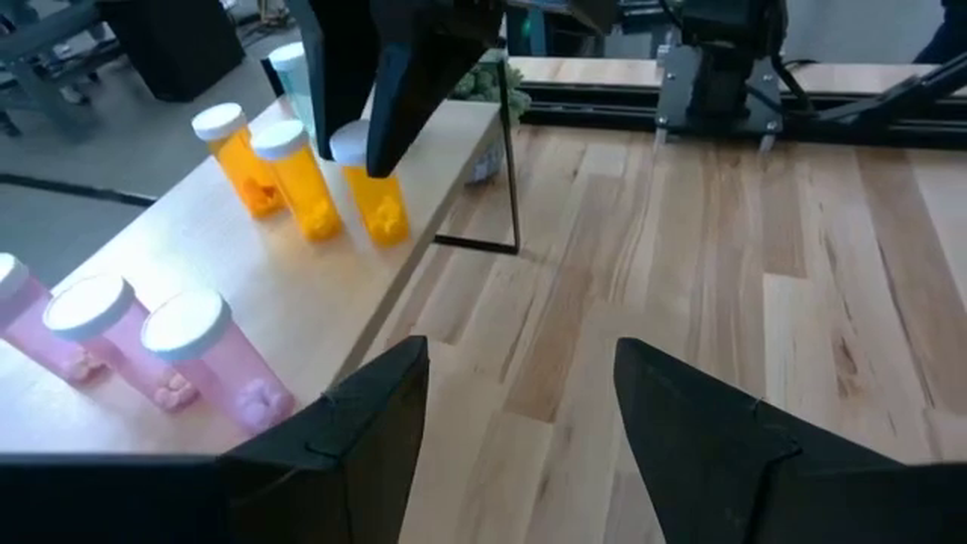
end effector lateral offset to the orange medicine bottle @ [378, 195] = left 64 millimetres
sideways alignment to the white cap @ [186, 325] = left 108 millimetres
side shift to align with the yellow-orange medicine bottle @ [219, 126] = left 150 millimetres
fingers-to-yellow-orange medicine bottle @ [219, 126] vertical offset, gripper frame = up 42 millimetres
